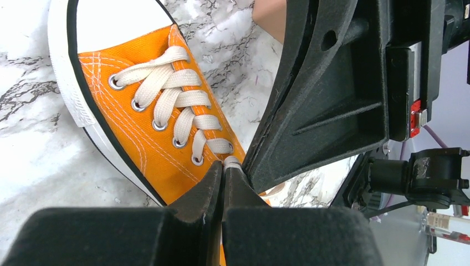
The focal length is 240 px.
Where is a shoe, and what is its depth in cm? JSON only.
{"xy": [141, 102], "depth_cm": 14.2}
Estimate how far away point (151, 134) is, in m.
0.148
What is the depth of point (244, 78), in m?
0.256
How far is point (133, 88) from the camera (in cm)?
14.1
